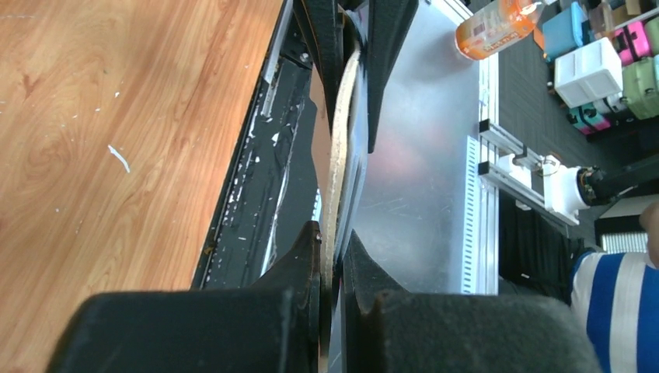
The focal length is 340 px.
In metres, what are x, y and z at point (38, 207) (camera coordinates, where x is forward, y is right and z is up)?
(0.306, -0.274, -0.016)

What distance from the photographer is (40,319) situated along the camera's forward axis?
29.2 cm

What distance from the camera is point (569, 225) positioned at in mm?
923

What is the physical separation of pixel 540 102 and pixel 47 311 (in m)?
3.788

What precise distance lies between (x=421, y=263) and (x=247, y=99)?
0.393 m

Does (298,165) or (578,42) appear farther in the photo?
(578,42)

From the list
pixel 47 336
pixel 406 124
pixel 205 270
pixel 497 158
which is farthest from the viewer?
pixel 497 158

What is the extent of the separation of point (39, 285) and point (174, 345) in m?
0.372

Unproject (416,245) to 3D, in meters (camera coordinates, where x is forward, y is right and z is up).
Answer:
(0.588, 0.141, -0.097)

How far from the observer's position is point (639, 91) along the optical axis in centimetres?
321.8

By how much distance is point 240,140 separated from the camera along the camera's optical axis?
43.3 cm

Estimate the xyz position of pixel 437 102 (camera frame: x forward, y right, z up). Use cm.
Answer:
(70.6, 21.4, 18.5)

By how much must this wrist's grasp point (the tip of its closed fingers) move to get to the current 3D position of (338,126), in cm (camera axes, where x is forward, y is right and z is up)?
(-4.9, 0.2, 3.7)

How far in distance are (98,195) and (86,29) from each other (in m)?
0.180

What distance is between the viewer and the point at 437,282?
602 millimetres

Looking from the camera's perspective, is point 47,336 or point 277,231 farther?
point 277,231

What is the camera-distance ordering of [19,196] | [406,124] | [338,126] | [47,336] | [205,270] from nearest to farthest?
1. [47,336]
2. [338,126]
3. [19,196]
4. [205,270]
5. [406,124]

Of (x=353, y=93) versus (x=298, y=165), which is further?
(x=298, y=165)

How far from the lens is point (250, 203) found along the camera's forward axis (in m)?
0.426

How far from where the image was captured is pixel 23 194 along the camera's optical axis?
302 mm

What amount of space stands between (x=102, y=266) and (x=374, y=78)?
338 mm

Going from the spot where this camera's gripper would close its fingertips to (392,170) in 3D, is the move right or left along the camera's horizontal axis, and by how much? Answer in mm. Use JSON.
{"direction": "right", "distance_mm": 100}

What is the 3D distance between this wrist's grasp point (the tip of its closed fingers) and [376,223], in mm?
402

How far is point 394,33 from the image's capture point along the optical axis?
11.3cm

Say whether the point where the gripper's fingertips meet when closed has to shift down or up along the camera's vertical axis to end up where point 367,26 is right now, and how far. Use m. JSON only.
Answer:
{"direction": "up", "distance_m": 0.075}

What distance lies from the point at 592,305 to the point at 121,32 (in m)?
1.090

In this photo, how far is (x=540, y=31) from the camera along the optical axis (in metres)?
3.604
